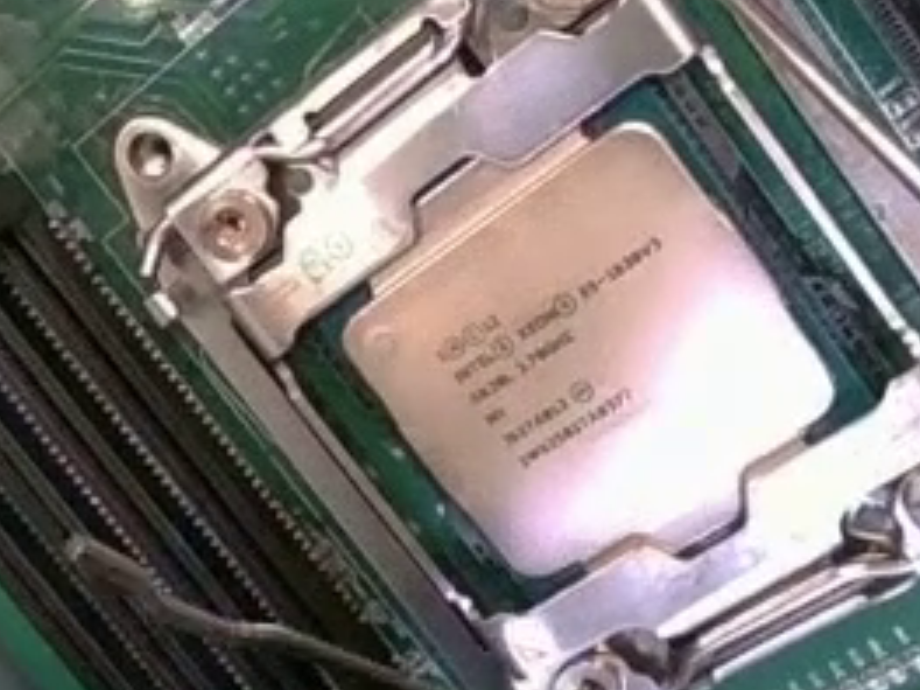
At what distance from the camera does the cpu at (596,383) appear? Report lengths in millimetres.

152 mm

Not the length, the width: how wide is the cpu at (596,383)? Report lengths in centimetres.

4.3 cm

